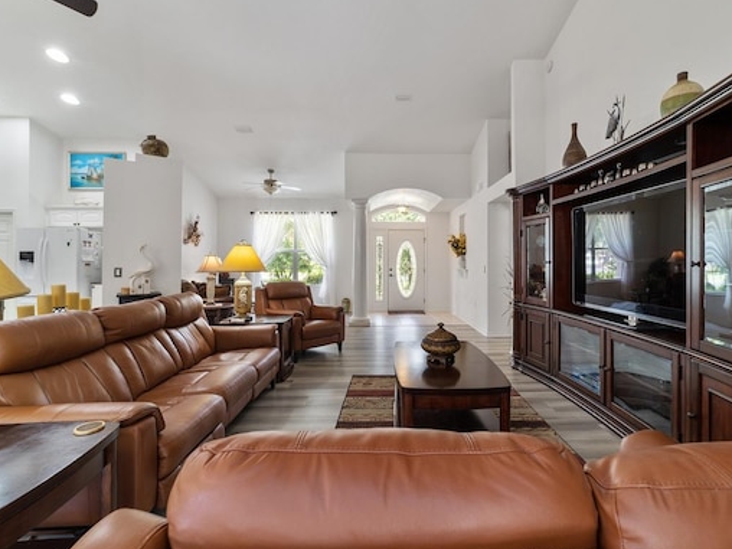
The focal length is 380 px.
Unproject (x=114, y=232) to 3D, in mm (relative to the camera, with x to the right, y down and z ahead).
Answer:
(-2645, -453, 4277)

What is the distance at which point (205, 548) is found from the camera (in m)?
0.58

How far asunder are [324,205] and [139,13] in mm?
5485

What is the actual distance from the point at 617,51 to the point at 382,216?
6.53m

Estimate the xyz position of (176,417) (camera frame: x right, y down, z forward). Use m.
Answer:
(-0.92, 0.70, 1.97)

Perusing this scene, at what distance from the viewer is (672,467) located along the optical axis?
529 millimetres

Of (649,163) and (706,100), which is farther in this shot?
(649,163)

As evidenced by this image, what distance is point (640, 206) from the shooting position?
246cm

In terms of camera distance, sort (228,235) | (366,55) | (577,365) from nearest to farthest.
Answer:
(577,365), (366,55), (228,235)

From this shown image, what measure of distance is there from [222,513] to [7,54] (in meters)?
6.22

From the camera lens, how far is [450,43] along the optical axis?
12.8 feet

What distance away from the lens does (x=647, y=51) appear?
2.62 metres

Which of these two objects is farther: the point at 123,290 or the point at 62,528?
the point at 123,290

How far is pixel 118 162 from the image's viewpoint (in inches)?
168

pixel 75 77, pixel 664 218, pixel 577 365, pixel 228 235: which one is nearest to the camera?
pixel 664 218

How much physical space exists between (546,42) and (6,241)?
7994 mm

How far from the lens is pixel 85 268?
591 cm

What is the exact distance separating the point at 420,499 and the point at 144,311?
2674mm

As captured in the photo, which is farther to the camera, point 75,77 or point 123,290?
point 75,77

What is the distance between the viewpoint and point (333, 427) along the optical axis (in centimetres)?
275

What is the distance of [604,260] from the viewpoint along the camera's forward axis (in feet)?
9.56

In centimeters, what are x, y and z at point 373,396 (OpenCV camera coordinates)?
(9, 106, 334)

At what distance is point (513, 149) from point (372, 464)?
182 inches
